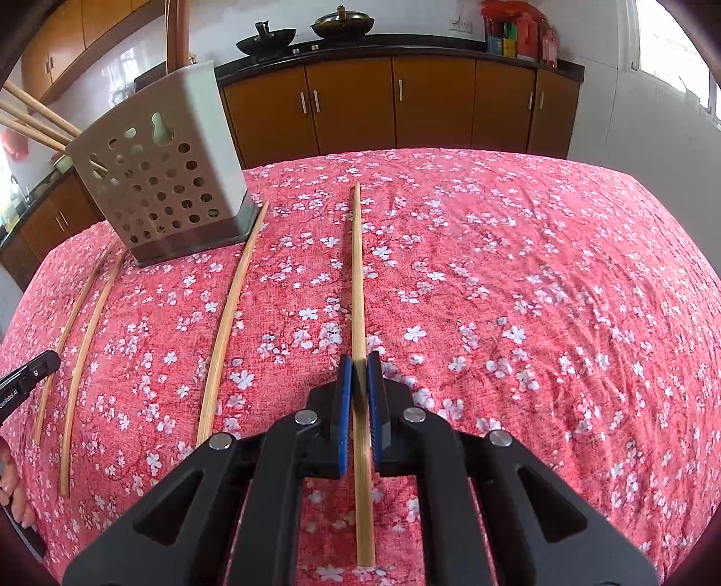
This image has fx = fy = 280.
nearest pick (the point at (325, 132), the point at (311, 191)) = The point at (311, 191).
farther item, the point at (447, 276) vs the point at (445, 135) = The point at (445, 135).
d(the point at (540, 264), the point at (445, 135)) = 127 centimeters.
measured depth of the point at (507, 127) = 109 centimeters.
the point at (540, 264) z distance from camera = 16 centimeters.
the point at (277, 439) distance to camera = 6 centimeters.
